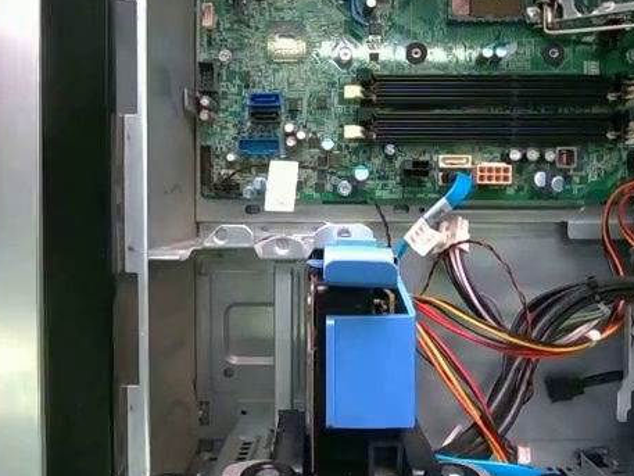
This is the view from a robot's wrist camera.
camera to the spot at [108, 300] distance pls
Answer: 14.9 centimeters
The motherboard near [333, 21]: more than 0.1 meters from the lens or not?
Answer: yes
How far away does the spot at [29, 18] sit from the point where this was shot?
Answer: 32.1 centimeters
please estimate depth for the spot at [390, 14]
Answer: 29.6 centimeters
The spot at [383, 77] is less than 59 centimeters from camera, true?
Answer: yes
